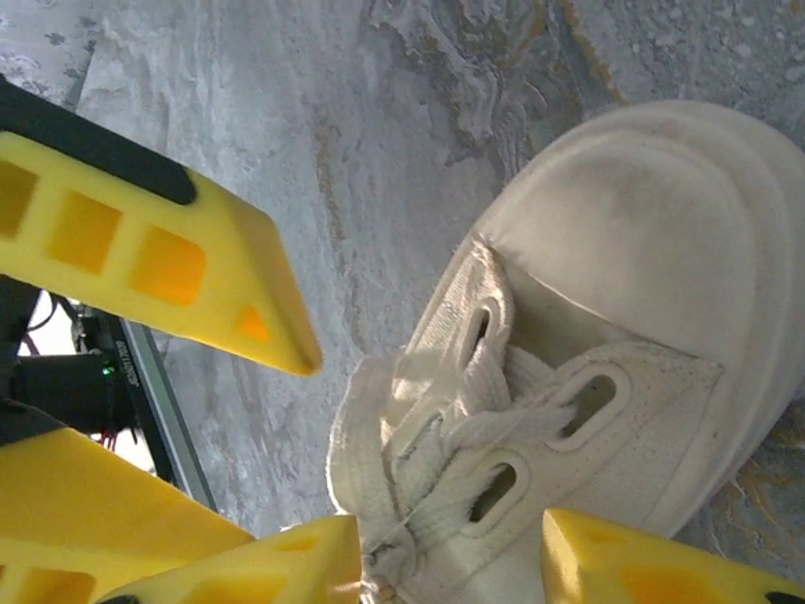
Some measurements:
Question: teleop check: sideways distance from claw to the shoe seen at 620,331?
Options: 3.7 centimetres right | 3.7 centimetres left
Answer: 3.7 centimetres right

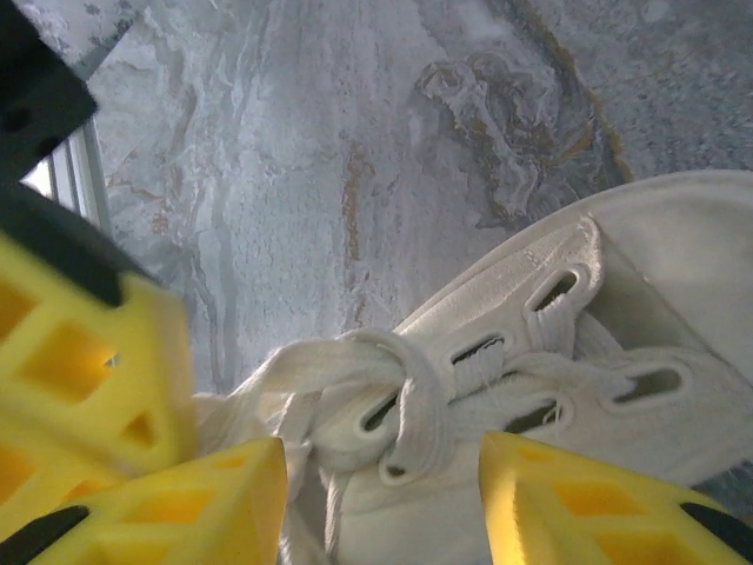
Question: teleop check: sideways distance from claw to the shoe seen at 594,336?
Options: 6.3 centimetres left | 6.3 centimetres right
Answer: 6.3 centimetres right

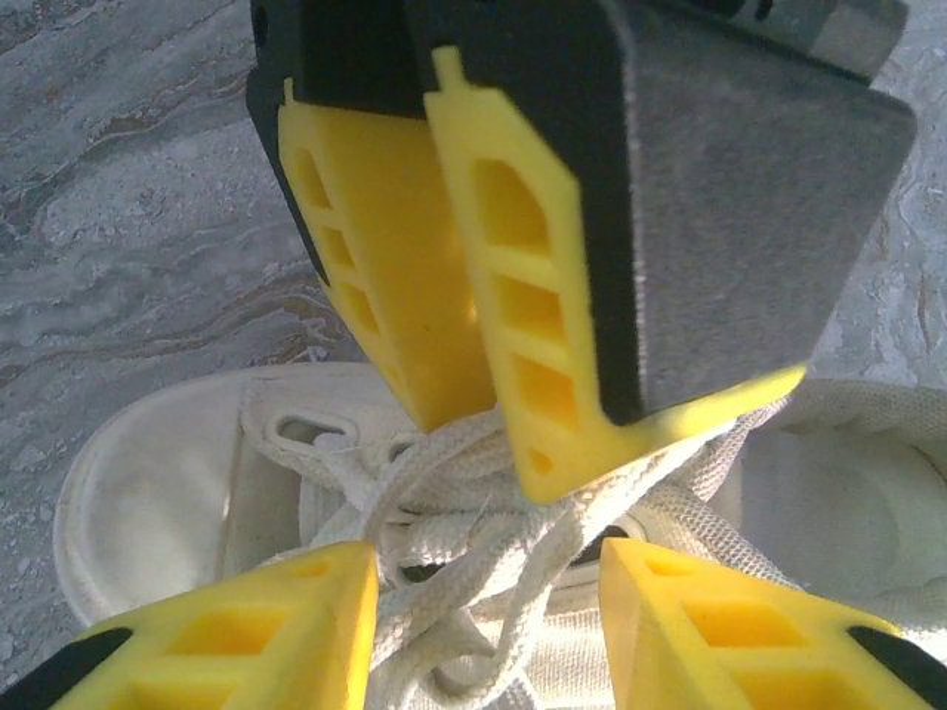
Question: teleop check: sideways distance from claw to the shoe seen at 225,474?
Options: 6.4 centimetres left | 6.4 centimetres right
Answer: 6.4 centimetres left

